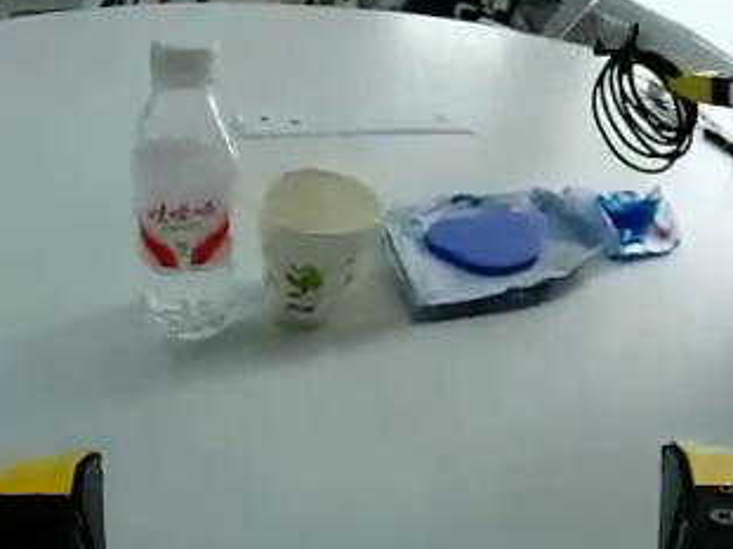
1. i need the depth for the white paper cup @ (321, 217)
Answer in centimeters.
Approximately 28.7 cm.
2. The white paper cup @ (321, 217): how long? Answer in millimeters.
Looks like 92 mm.
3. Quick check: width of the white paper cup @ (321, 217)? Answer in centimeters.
Roughly 6.0 cm.
